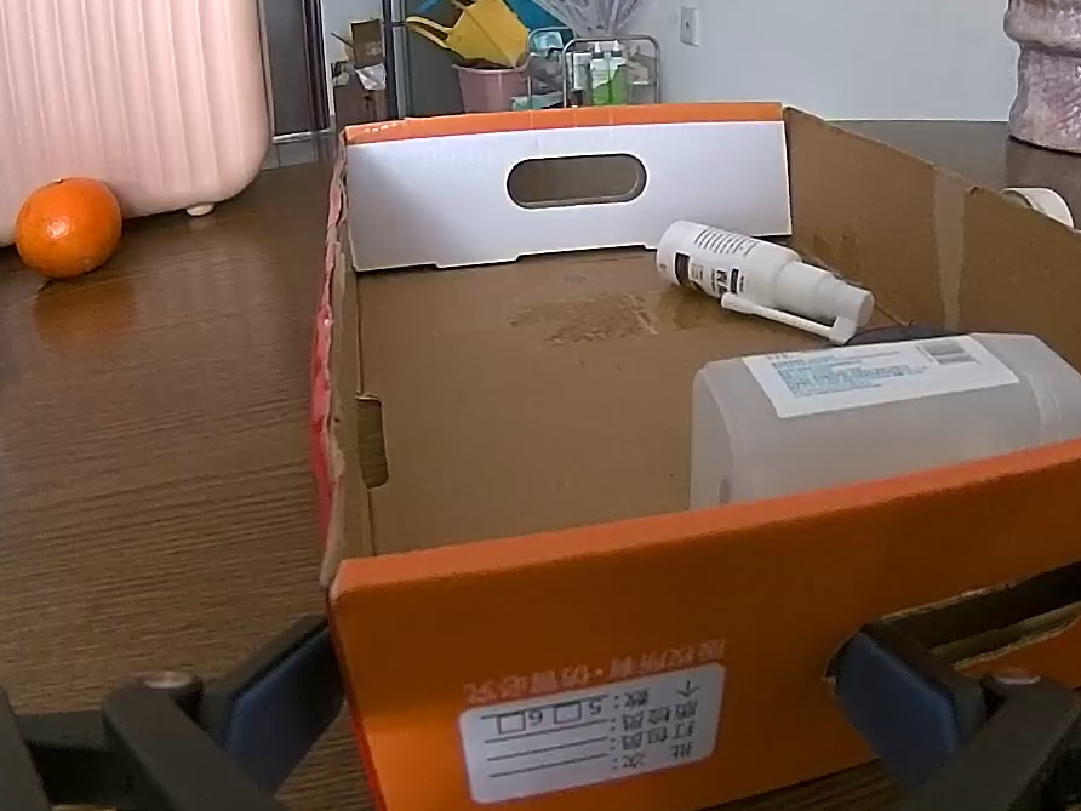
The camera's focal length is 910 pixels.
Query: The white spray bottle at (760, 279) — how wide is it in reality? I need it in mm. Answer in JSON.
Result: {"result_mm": 30}
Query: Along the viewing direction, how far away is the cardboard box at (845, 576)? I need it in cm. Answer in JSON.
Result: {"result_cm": 13.0}
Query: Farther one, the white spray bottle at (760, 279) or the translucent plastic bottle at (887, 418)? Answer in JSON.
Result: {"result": "white spray bottle"}
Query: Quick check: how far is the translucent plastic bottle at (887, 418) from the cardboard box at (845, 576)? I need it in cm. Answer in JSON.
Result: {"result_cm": 4.4}
